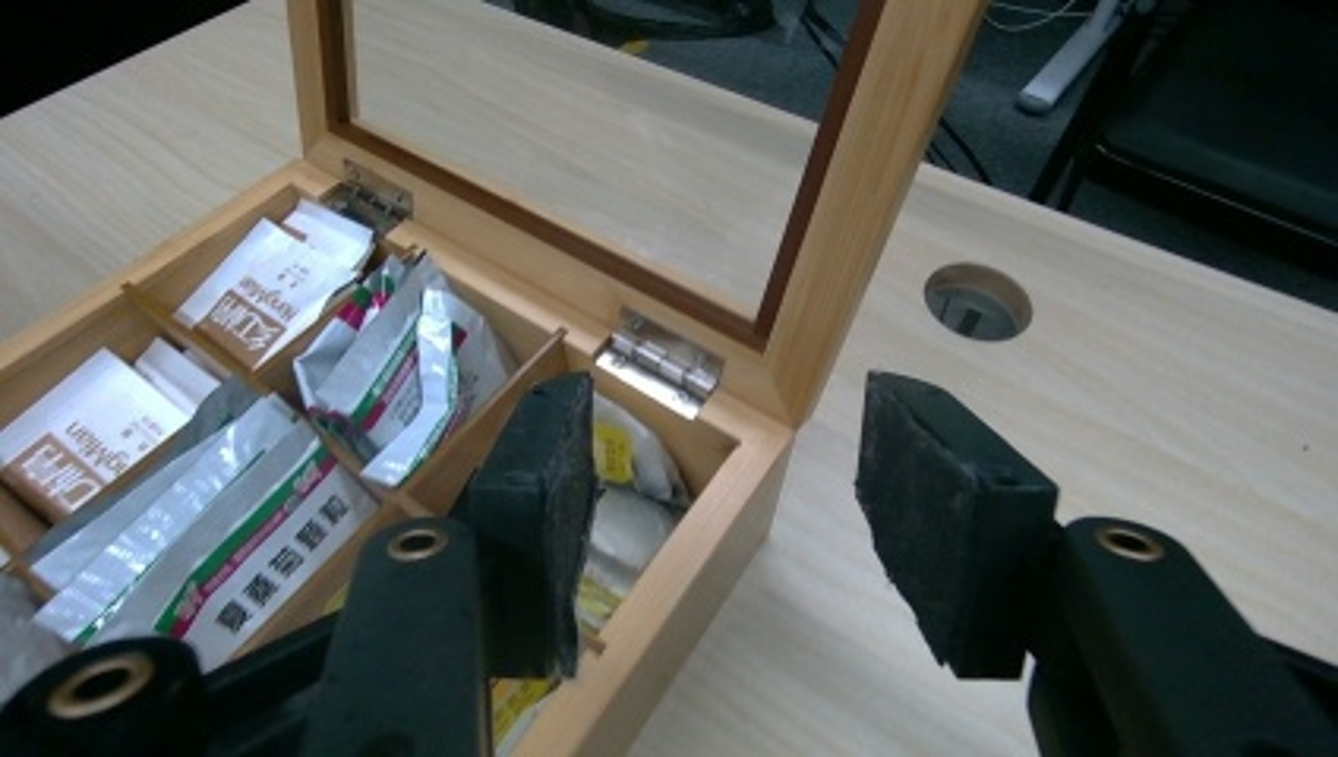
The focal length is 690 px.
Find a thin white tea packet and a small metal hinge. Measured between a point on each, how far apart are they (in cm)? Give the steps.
Thin white tea packet: pixel (99, 421), depth ≈ 22.8 cm
Small metal hinge: pixel (651, 357), depth ≈ 21.4 cm
Gap in the image plane ≈ 18.6 cm
Depth gap = 22.8 - 21.4 = 1.4 cm
Distance = √(gap in the image plane² + depth gap²) = √(18.6² + 1.4²) = 18.7 cm
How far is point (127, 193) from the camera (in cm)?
37.9
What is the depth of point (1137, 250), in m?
0.345
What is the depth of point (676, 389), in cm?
20.9
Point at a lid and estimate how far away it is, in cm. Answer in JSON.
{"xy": [689, 209], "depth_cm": 21.6}
